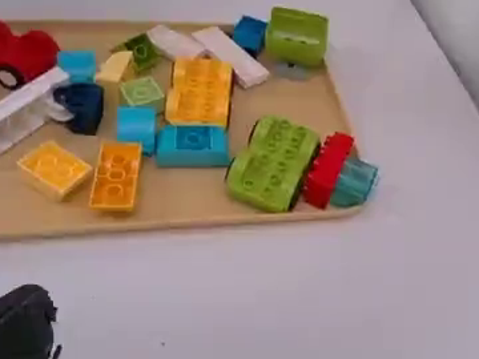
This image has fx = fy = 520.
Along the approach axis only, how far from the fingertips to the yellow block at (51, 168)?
274 mm

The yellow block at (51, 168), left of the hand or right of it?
left

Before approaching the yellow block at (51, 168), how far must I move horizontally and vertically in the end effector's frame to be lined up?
left by 194 mm, down by 136 mm

